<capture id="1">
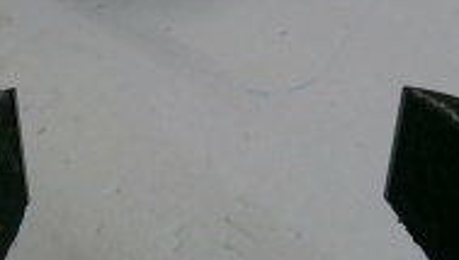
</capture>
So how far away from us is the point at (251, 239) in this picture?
The camera is separated from the point at (251, 239) by 19.4 cm.
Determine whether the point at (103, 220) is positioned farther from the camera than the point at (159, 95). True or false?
false
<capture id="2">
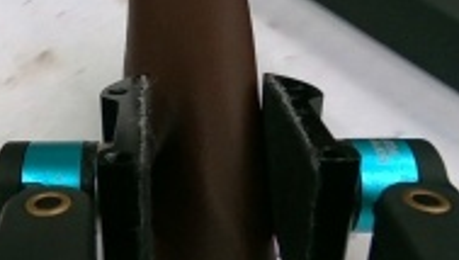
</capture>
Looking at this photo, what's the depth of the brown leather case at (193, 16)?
Seen from the camera, the brown leather case at (193, 16) lies at a depth of 11.9 cm.
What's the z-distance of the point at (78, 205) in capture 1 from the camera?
The camera sees the point at (78, 205) in capture 1 at a depth of 19.0 cm.
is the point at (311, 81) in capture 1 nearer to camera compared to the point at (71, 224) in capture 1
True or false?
false
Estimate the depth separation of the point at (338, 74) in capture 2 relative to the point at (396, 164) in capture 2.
The extra depth of the point at (338, 74) in capture 2 over the point at (396, 164) in capture 2 is 12.6 cm.
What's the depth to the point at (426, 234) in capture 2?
The camera's distance to the point at (426, 234) in capture 2 comes out to 7.3 cm.
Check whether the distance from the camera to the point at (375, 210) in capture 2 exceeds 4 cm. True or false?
true
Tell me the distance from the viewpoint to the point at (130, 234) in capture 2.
The distance from the camera to the point at (130, 234) in capture 2 is 8.3 cm.
